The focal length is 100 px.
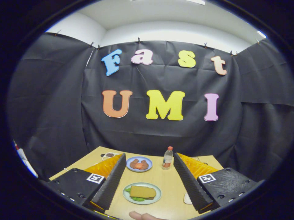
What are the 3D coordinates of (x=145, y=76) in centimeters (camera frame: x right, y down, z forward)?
(-2.2, -37.4, 91.1)

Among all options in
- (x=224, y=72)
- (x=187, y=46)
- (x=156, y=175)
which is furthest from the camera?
(x=187, y=46)

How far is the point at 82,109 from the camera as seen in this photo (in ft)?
3.102

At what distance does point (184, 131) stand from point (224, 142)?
20.65 inches

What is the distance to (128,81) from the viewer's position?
0.939 metres

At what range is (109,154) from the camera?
0.727 meters

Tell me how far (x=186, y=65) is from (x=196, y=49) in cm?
33.4

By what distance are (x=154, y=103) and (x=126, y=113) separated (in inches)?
11.30

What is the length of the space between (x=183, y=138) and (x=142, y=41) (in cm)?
131.1

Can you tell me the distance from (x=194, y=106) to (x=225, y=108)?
0.366 metres

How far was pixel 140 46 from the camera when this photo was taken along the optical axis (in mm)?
899

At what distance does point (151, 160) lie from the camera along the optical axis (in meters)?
0.731

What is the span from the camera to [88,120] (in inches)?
38.13

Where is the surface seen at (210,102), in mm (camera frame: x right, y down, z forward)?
(609, -87, 812)

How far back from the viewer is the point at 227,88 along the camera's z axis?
2.446 feet

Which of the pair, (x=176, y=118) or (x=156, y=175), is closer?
(x=156, y=175)

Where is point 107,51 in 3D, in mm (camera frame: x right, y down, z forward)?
(-492, -823, 933)

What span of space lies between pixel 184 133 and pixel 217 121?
0.385 m

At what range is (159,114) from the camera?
91.4cm

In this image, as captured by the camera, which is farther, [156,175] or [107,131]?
[107,131]

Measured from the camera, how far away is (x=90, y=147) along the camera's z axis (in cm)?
97.5

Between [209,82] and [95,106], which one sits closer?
[209,82]

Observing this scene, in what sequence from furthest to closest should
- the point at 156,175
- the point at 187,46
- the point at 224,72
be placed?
1. the point at 187,46
2. the point at 224,72
3. the point at 156,175
